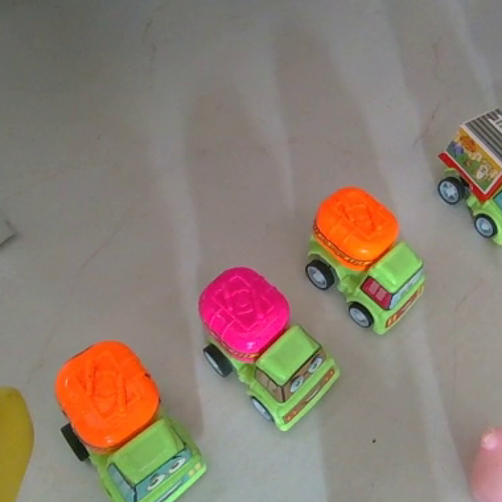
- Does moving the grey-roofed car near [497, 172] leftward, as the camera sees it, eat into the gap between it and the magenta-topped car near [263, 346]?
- Yes.
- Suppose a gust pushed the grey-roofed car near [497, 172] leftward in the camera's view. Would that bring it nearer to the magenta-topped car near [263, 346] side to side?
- Yes.
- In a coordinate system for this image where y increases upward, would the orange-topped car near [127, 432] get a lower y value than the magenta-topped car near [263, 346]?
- Yes.
